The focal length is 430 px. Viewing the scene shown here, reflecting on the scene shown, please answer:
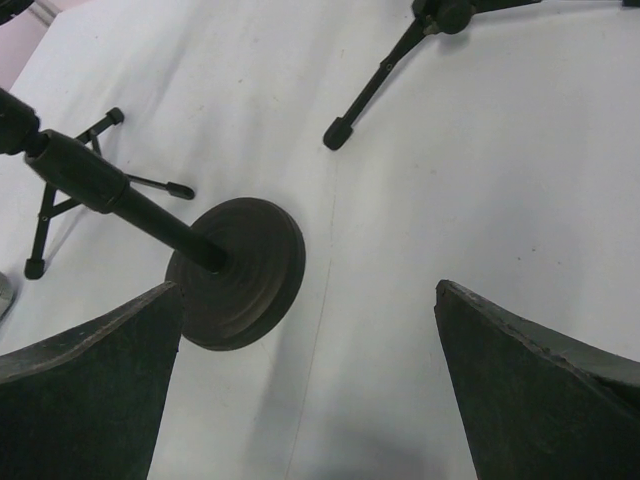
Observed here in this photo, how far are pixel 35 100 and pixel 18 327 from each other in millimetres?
389

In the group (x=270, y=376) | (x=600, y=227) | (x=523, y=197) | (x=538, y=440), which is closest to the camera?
(x=538, y=440)

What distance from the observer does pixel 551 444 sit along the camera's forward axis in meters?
0.079

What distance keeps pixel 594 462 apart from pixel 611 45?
0.269 metres

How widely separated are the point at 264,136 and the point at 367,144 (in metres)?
0.096

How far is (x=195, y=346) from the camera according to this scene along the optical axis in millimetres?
292

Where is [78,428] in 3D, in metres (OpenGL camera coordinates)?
(-0.046, -0.036, -0.081)

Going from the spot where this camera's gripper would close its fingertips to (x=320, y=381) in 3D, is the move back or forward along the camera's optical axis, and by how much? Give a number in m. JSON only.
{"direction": "forward", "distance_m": 0.094}

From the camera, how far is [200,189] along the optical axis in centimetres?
36.1

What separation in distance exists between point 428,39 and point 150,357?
0.302 meters

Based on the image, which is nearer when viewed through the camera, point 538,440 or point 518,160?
point 538,440

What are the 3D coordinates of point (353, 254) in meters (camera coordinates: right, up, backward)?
(0.021, -0.009, -0.269)

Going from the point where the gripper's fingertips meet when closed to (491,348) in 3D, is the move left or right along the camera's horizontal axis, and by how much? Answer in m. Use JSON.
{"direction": "right", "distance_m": 0.046}

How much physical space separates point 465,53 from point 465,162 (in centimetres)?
9.1

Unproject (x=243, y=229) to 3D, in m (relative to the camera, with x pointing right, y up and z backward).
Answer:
(-0.053, 0.007, -0.295)

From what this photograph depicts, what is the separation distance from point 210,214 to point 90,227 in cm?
16.9

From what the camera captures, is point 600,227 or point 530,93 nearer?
point 600,227

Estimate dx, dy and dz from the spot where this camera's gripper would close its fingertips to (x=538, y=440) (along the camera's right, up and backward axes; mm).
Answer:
(47, -21, 65)

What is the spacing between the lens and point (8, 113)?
0.165 m

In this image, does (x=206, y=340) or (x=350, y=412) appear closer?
(x=350, y=412)

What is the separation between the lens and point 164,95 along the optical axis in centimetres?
45.6

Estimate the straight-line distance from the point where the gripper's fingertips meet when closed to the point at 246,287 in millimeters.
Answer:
133

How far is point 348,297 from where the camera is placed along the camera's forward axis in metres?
0.258

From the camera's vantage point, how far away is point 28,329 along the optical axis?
38.4 cm

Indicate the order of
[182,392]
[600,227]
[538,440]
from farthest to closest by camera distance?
[182,392], [600,227], [538,440]

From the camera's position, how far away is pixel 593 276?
0.206m

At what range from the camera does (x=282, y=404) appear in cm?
24.7
